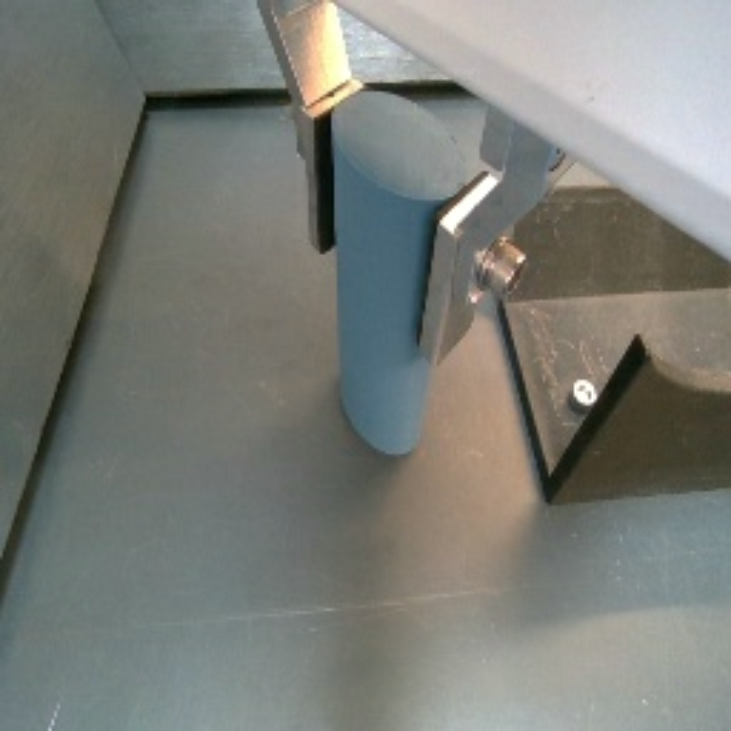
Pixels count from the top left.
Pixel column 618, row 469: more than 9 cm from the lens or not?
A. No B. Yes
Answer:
B
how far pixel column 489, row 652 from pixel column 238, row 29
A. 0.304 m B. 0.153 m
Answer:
A
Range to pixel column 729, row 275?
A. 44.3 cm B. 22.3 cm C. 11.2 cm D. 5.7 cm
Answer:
B
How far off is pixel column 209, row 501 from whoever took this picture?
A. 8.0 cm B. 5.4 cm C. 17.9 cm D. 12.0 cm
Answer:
C
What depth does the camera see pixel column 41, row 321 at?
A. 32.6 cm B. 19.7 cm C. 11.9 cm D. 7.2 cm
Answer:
B
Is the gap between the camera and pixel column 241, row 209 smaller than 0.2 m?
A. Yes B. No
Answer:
B
